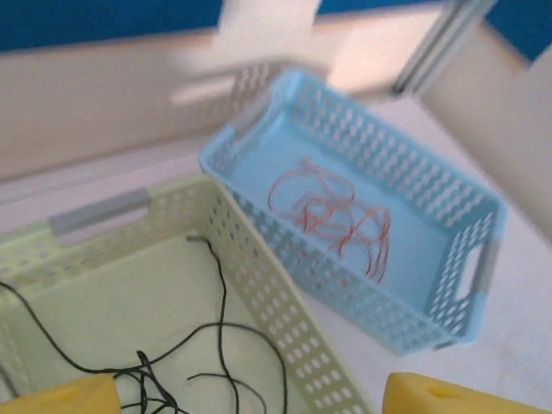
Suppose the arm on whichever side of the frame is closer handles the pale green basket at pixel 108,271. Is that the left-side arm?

yes

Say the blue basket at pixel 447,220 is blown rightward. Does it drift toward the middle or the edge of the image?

the edge

